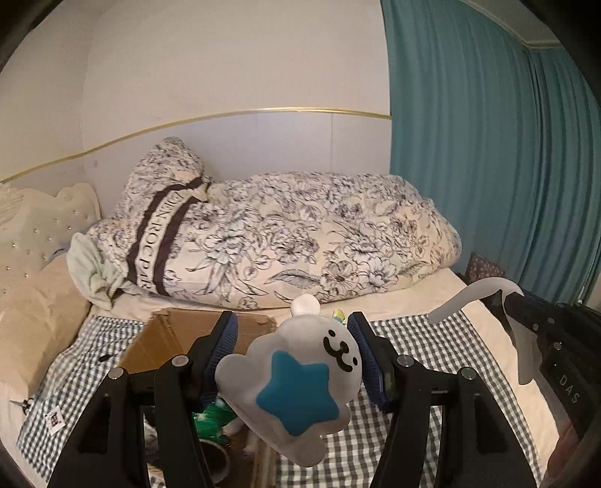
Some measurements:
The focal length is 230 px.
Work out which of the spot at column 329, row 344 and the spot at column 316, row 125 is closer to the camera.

the spot at column 329, row 344

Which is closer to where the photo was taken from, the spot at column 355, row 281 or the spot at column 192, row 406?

the spot at column 192, row 406

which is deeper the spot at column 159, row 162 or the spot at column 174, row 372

the spot at column 159, row 162

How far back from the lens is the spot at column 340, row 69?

approx. 0.907 m

